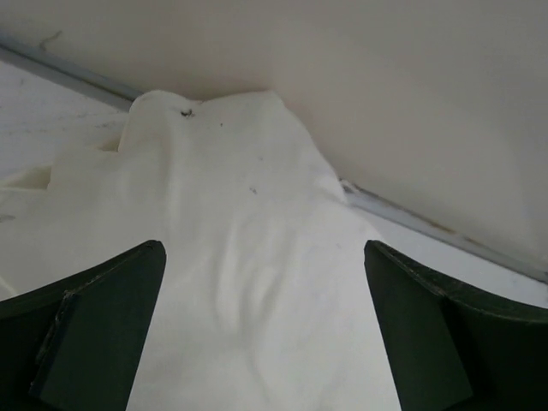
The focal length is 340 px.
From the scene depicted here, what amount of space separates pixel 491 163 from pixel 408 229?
0.606 feet

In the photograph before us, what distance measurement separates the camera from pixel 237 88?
0.42 m

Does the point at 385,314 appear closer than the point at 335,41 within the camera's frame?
Yes

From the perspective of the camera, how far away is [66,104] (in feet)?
1.36

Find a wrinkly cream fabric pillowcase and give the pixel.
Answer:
(247, 257)

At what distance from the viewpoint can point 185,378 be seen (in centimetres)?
26.9

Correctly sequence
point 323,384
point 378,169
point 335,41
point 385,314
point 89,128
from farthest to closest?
point 378,169, point 89,128, point 335,41, point 323,384, point 385,314

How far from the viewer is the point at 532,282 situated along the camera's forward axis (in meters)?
0.71

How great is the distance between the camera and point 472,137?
1.392 ft

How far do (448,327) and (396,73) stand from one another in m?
0.34

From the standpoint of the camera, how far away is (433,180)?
51.9 cm

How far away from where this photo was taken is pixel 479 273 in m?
0.64

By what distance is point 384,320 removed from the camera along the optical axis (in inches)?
4.93

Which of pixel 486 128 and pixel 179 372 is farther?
pixel 486 128

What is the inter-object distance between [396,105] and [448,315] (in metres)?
0.37

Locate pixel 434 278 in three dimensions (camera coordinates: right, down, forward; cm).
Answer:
(4.6, 2.0, 9.7)

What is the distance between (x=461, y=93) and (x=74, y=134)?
45.6 centimetres

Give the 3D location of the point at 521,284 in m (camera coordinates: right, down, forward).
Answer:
(0.506, 0.154, 0.686)
